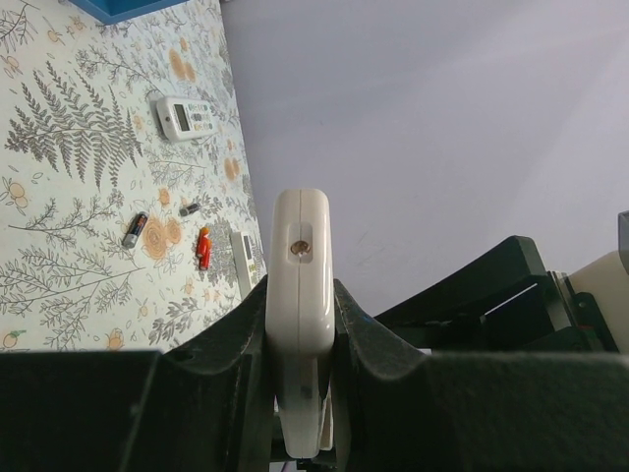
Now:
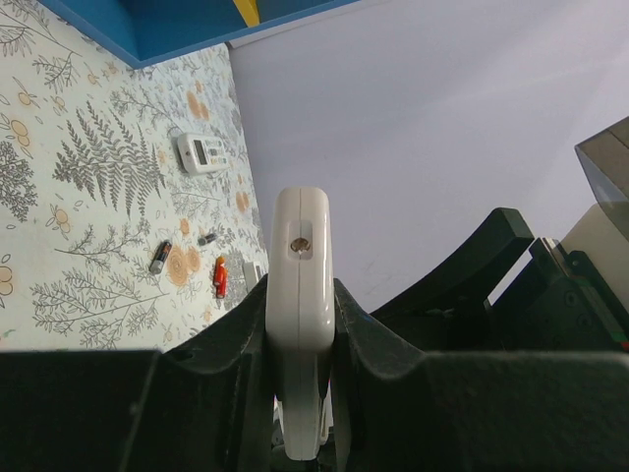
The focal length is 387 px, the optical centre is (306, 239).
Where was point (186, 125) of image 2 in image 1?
[168, 87]
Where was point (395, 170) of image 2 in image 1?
[393, 139]
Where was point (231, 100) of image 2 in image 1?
[222, 59]
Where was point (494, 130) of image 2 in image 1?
[499, 98]
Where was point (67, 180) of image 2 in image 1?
[23, 150]
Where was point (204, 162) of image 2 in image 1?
[187, 128]
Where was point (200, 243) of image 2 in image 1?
[182, 214]
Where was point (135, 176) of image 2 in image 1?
[106, 144]
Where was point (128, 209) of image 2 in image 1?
[97, 181]
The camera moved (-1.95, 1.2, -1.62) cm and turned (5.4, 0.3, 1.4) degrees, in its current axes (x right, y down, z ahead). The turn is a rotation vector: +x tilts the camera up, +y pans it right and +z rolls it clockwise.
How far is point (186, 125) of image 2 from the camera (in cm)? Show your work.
Match in image 1: (168, 87)
Lens distortion: small
With the camera's turn undone = (168, 87) rotated by (-5.4, -0.3, -1.4) degrees = (167, 131)
Parallax in x = 167 - 186 = -19 px
Pixels from centre = 167 - 306 = -139 px
Depth = (focal length * move right - pixels from centre * move ahead) / parallax = (387 * (-1.95) - (-139) * (-1.62)) / (-19) = (-754.65 - 225.18) / (-19) = -979.83 / (-19) = 51.6 cm
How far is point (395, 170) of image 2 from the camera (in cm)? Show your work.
Match in image 1: (393, 139)
Lens distortion: small
With the camera's turn undone = (393, 139) rotated by (-5.4, -0.3, -1.4) degrees = (387, 175)
Parallax in x = 387 - 395 = -8 px, too small to triangulate
Estimated depth: about 79.3 cm
